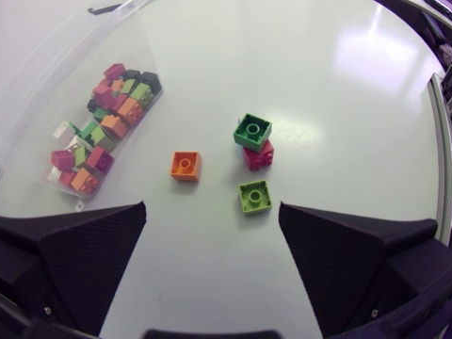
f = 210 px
Any idea how wide the orange brick at pixel (x=185, y=169) is?
(1) 7.2 centimeters
(2) 3.7 centimeters
2
Is the orange brick at pixel (x=185, y=169) nearer the camera than the container at pixel (x=100, y=40), or is it the reverse?
(1) the orange brick
(2) the container
2
